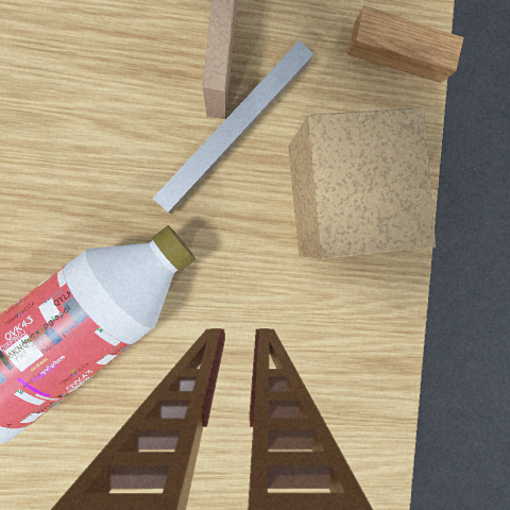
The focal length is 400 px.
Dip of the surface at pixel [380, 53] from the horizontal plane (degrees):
89
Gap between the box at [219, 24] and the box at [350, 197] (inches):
2
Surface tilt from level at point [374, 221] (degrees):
0
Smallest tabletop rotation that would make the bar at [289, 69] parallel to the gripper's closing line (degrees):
48
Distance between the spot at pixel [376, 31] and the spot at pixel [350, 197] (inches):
6
